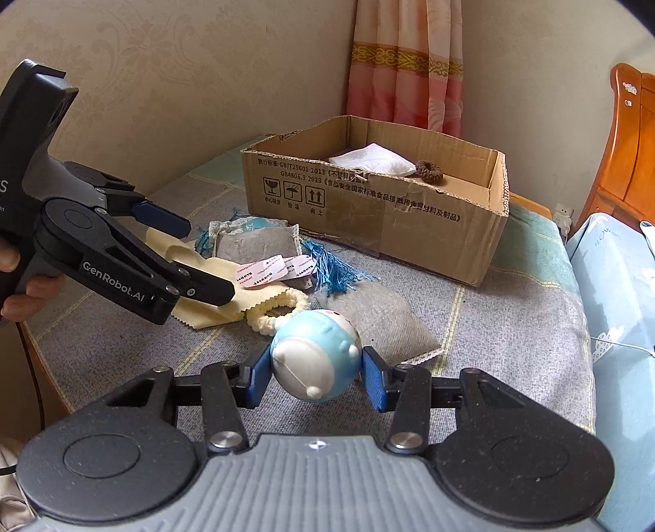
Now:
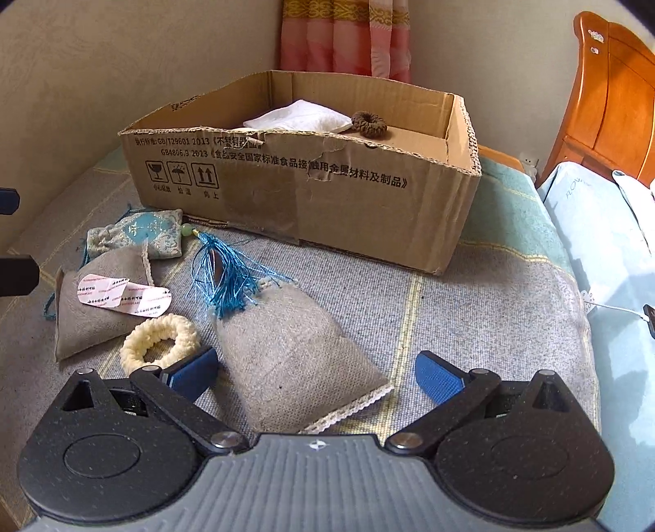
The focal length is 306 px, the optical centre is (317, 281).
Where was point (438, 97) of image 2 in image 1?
[485, 152]
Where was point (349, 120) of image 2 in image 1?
[413, 166]
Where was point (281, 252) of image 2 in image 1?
[365, 261]
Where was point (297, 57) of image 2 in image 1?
[362, 100]
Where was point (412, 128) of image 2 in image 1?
[463, 177]
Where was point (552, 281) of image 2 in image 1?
[561, 301]
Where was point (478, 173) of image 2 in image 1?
[506, 215]
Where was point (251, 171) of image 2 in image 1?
[353, 199]
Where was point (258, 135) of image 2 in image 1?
[364, 174]
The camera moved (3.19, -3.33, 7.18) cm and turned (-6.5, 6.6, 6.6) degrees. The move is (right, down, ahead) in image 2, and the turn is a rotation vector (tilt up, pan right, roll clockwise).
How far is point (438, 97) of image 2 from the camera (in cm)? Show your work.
Match in image 1: (485, 152)
Lens distortion: too large to triangulate
Depth by eye ≈ 29.1 cm
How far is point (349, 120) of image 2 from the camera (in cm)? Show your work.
Match in image 1: (413, 166)
Lens distortion: too large to triangulate
Depth by eye ≈ 30.9 cm
